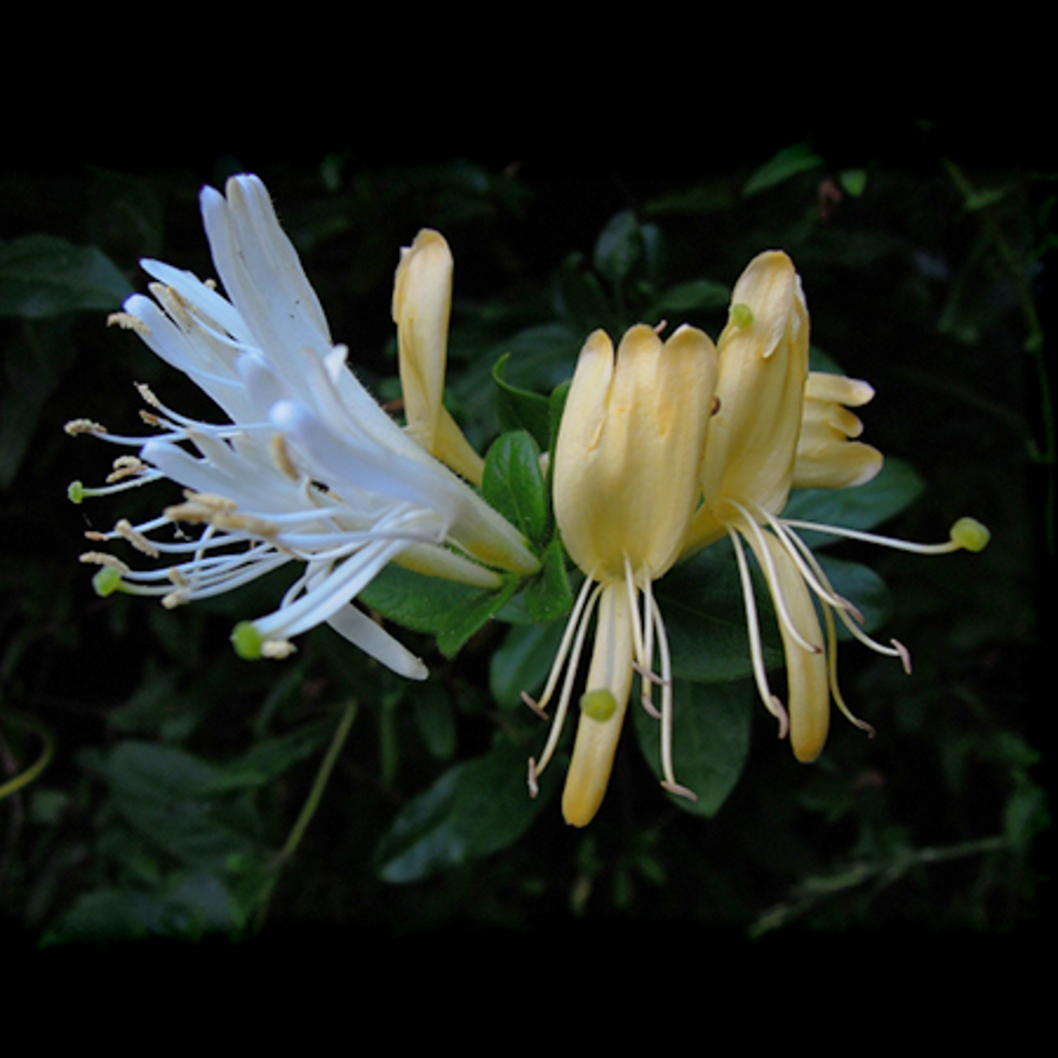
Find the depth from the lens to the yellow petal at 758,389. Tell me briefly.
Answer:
Roughly 3.6 in from the viewpoint.
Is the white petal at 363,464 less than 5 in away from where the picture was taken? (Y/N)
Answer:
Y
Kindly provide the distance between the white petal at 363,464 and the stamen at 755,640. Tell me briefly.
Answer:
Estimated: 1.1 in.
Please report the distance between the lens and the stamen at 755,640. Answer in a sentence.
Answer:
Its depth is about 3.6 in.
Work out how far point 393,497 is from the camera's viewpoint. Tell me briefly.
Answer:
About 3.6 in.
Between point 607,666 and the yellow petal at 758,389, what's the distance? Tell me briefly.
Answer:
Close to 0.8 in.
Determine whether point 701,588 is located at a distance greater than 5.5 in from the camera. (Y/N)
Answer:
N
